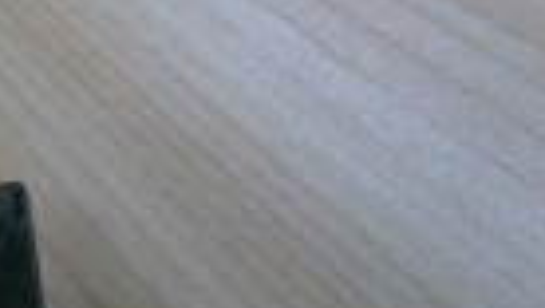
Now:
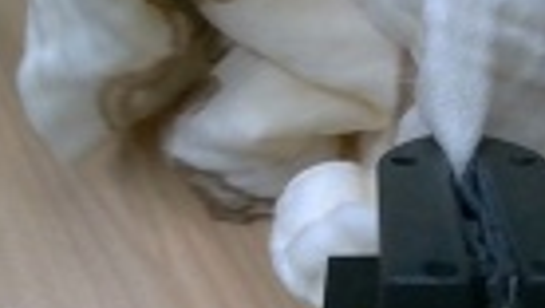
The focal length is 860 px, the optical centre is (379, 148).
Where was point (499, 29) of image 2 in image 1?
out of view
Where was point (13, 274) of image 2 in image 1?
out of view
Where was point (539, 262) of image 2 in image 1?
on the gripper
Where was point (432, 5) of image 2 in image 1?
out of view
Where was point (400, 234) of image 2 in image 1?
on the gripper
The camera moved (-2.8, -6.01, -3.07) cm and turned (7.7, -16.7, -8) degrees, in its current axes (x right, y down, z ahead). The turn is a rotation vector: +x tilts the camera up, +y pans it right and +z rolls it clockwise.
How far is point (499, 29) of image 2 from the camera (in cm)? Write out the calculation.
In image 1: out of view, so can't triangulate
Depth by eye ≈ 11.5 cm
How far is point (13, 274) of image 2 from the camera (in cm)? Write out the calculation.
In image 1: out of view, so can't triangulate
Depth by eye ≈ 19.8 cm
